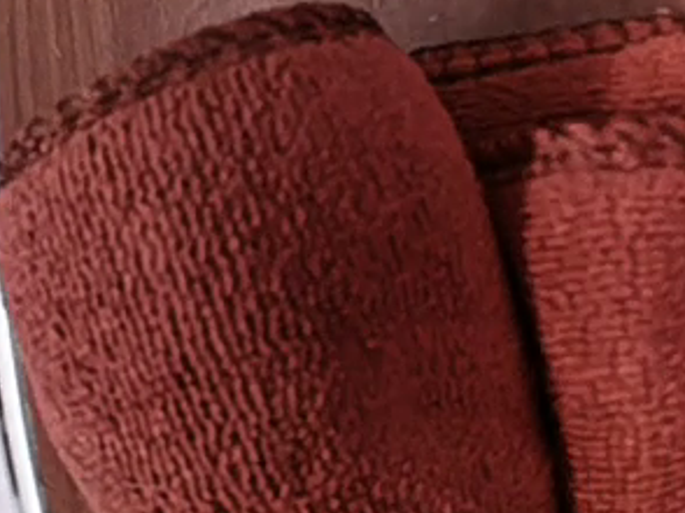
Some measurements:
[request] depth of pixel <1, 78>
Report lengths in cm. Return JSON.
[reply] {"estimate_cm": 19.3}
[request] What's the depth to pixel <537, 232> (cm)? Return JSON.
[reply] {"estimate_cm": 8.2}
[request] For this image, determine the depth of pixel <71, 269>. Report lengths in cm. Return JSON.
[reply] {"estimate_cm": 7.3}
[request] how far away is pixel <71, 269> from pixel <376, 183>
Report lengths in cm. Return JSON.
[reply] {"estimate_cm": 3.0}
